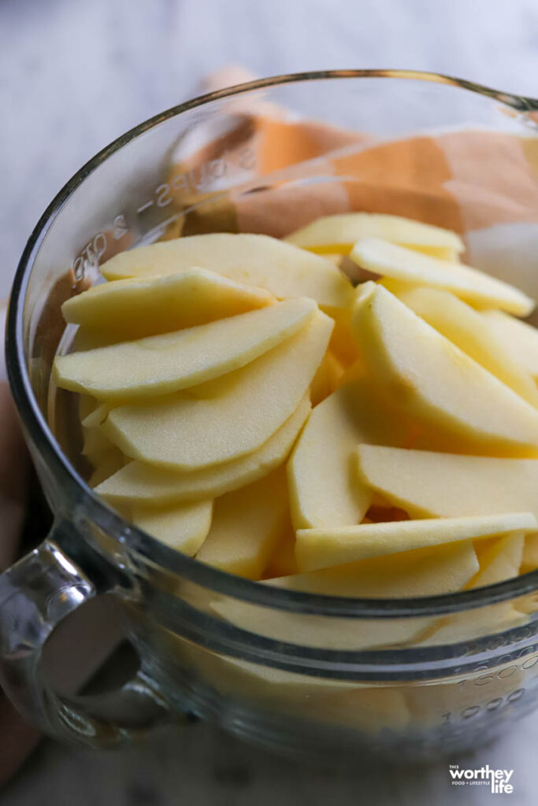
Tell me the distance from the viewpoint to the thin apple slice located at 361,586. Report lengths in meters. Return JSON.
Answer:
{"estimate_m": 0.346}
what depth is the spot at pixel 341,408 at
Report lengths in meters. Return JSON.
Answer:
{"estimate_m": 0.373}
the camera and the spot at pixel 222,497 less than 0.59 m apart? Return JSON.
Answer:
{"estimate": true}
